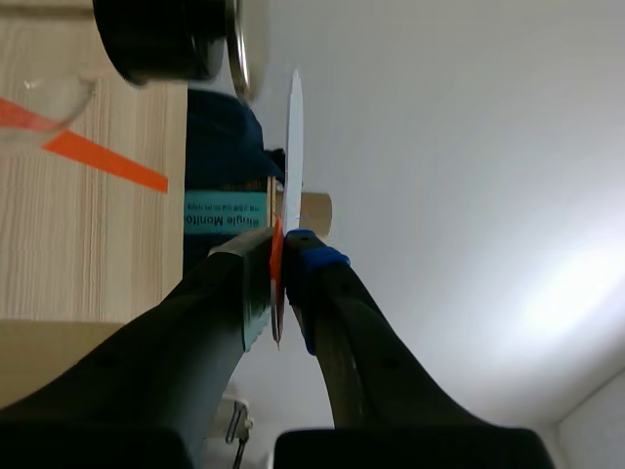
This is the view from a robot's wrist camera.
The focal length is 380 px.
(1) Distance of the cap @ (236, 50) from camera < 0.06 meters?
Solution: No
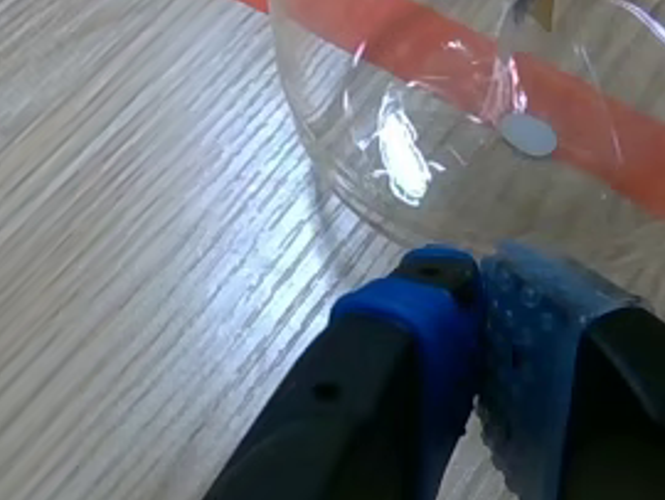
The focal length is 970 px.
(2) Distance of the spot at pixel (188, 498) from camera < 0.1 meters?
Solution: No
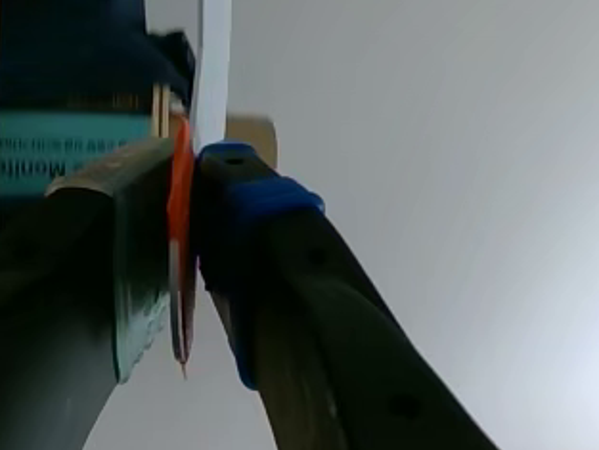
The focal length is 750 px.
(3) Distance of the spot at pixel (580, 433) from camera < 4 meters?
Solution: Yes
